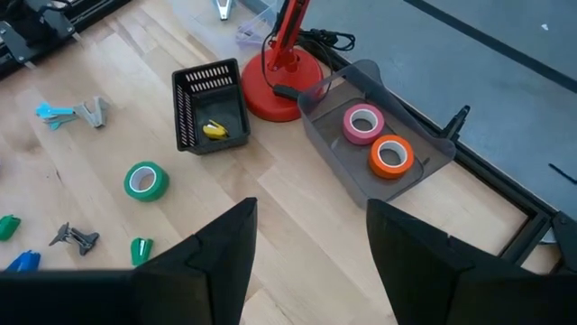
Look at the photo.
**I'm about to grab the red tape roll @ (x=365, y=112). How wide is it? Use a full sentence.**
To fit around the red tape roll @ (x=365, y=112), the fingers should spread 6.2 centimeters.

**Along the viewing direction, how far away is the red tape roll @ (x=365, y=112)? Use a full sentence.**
Looking through the camera, the red tape roll @ (x=365, y=112) is about 46.8 centimeters away.

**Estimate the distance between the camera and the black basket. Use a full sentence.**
Looking through the camera, the black basket is about 53.6 centimeters away.

